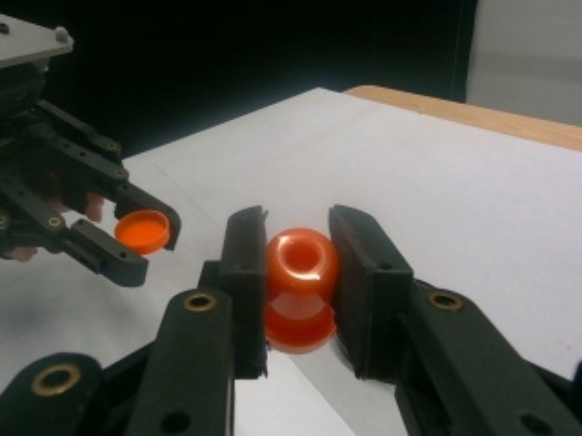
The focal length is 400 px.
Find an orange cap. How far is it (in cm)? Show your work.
Position in the image: (144, 229)
Edges: (115, 232), (170, 232)
Apparent span = 170 - 115 = 55 px
Real span ≈ 2.7 cm
Depth = focal length * real span / apparent span = 400 * 2.7 / 55 = 19.6 cm
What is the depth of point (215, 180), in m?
0.423
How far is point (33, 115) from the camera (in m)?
0.207
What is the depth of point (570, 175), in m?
0.325
